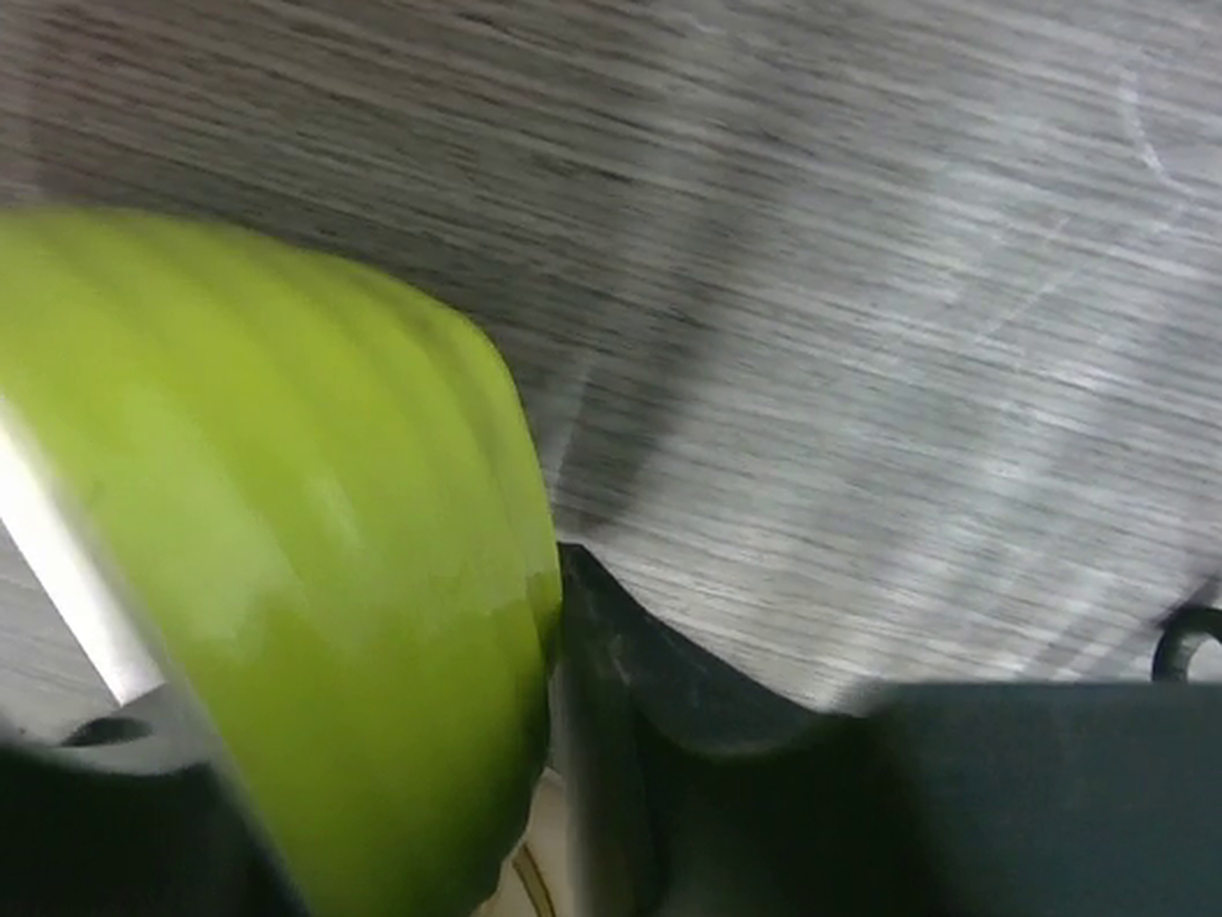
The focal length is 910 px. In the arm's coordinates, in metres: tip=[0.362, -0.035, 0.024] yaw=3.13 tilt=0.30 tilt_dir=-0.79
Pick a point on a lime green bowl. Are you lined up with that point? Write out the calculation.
Lime green bowl: at (253, 457)
Where the gripper would land: (479, 506)
Error right in the picture ~ -0.009 m
Error up in the picture ~ 0.055 m
Picture right, in the arm's axes = (cos(yaw), sin(yaw)) = (cos(3.13), sin(3.13)) = (-1.000, 0.012)
Picture up, in the arm's axes = (-sin(yaw), cos(yaw)) = (-0.012, -1.000)
Move = error right * picture right + error up * picture up = -0.009 * (-1.000, 0.012) + 0.055 * (-0.012, -1.000) = (0.008, -0.055) m
Target = tip + move = (0.362, -0.035) + (0.008, -0.055) = (0.370, -0.090) m
Length of the move = sqrt(0.008**2 + (-0.055)**2) = 0.056 m
Lined up (within 0.02 m)? 0.056 >= 0.02, so no
